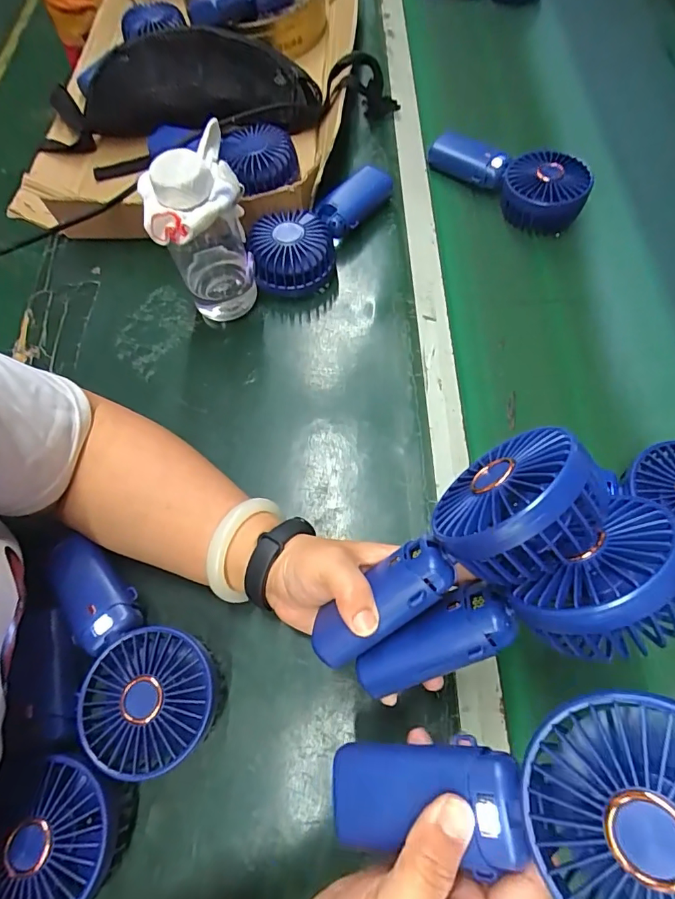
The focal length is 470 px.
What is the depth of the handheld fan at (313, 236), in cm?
49.5
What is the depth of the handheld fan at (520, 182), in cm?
54.0
